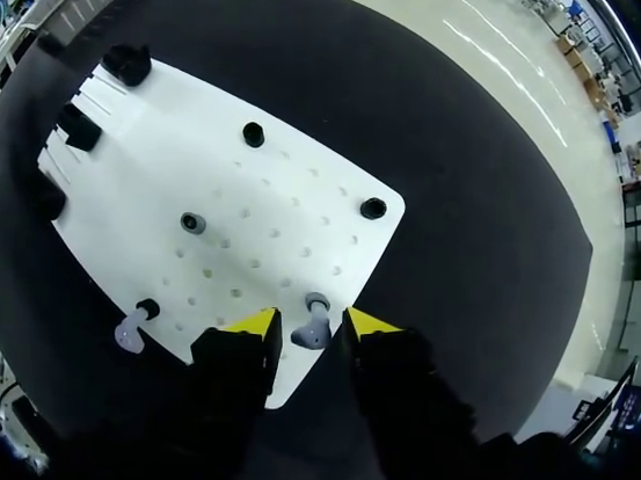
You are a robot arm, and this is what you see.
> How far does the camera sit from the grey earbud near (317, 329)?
3.8 inches or so.
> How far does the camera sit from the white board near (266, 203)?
5.3 inches or so.
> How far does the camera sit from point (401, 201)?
5.7 inches or so.
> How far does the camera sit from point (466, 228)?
6.2 inches or so.
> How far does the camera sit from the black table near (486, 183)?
6.4 inches or so.
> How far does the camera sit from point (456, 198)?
6.2 inches or so.
